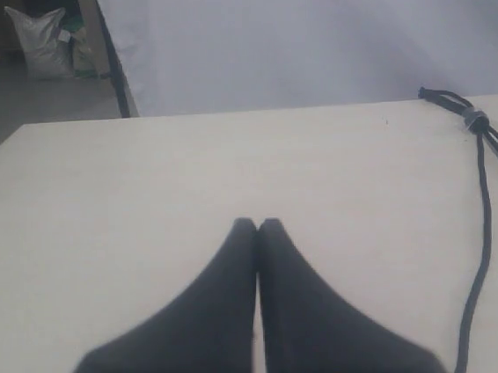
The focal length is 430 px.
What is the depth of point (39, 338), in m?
0.330
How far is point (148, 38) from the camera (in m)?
0.727
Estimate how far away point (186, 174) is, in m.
0.523
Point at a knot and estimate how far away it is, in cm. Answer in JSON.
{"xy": [477, 121], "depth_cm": 54.0}
